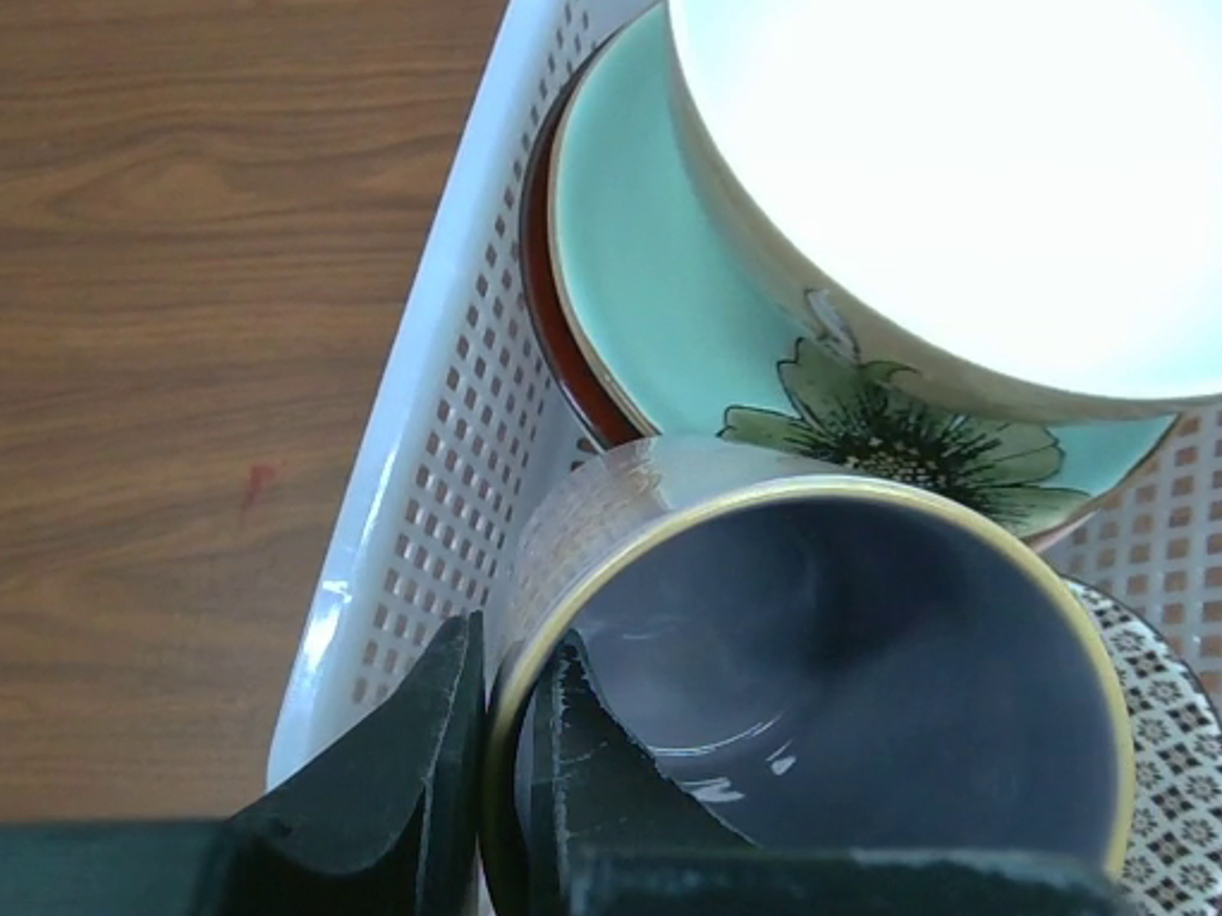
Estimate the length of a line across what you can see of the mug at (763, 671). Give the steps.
Actual size ≈ 7.9 cm
Opposite edges: (490, 705), (1095, 630)
Size in the image = sqrt((1095 - 490)^2 + (705 - 630)^2) = 610 px
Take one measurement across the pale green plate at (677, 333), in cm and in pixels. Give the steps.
Actual size ≈ 18.0 cm
Opposite edges: (557, 142), (1041, 533)
Size in the image = sqrt((1041 - 557)^2 + (533 - 142)^2) = 622 px
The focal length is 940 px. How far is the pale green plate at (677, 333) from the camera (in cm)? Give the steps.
Distance from the camera = focal length * actual size / size in the image = 940 * 18.0 / 622 = 27.2 cm
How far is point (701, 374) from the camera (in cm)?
26.2
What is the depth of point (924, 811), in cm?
15.4
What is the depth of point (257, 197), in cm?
39.5
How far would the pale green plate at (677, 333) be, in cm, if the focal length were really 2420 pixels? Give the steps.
Distance from the camera = focal length * actual size / size in the image = 2420 * 18.0 / 622 = 70.0 cm
